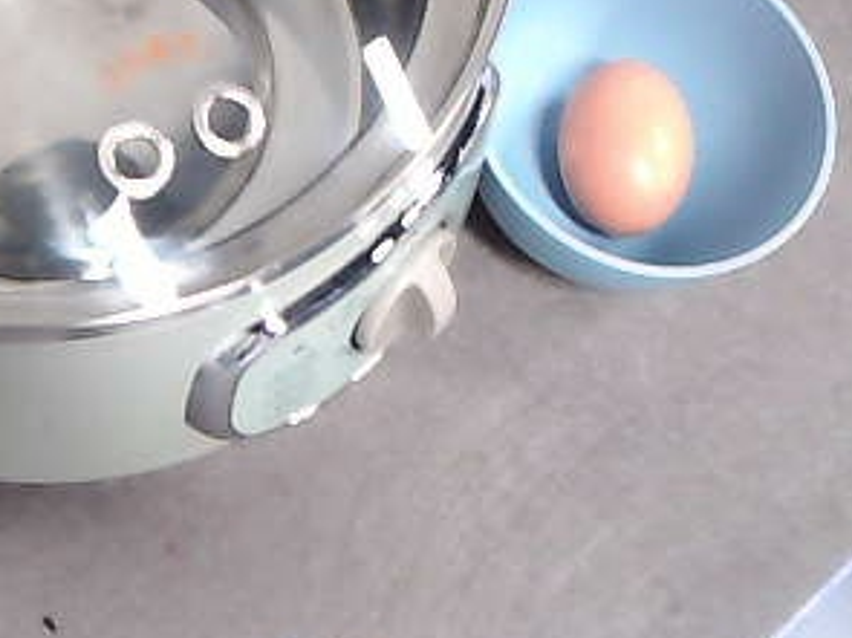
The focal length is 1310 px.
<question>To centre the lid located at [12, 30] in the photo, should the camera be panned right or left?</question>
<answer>Left</answer>
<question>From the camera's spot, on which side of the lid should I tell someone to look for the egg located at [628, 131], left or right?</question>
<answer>Right</answer>
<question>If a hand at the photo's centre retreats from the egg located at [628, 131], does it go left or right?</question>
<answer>Left</answer>
